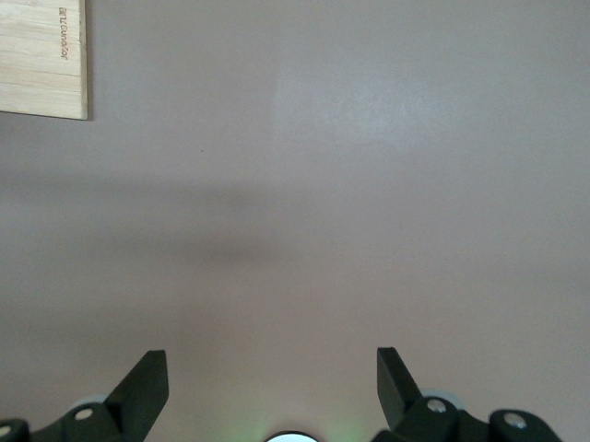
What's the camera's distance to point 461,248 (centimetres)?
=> It's 60.4 cm away.
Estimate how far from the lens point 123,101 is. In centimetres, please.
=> The camera is 55.6 cm from point 123,101.
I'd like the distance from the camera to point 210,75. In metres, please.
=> Estimated at 0.547 m.
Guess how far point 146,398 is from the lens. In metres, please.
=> About 0.128 m from the camera.
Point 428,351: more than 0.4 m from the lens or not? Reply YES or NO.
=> YES.
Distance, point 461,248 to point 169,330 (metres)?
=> The distance is about 0.534 m.
